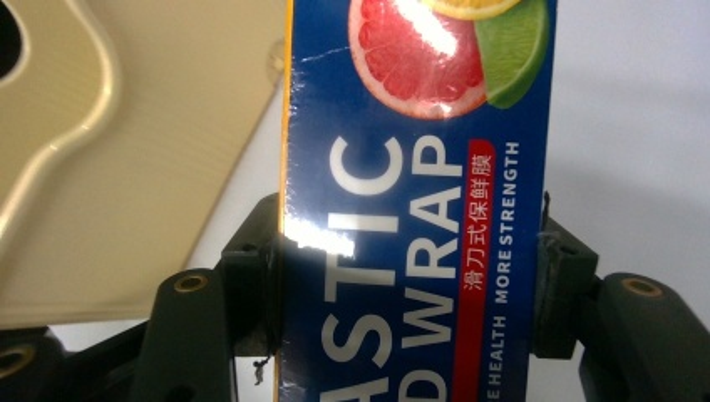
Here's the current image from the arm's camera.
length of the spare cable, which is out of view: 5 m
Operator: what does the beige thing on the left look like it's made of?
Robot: probably molded plastic
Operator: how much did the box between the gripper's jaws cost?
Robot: i can't tell the price from this photo.
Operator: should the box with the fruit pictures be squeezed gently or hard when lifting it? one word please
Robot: gently
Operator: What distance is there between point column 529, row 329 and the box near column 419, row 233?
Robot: 3.0 centimetres
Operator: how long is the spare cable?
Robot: the spare cable is 5 m long.
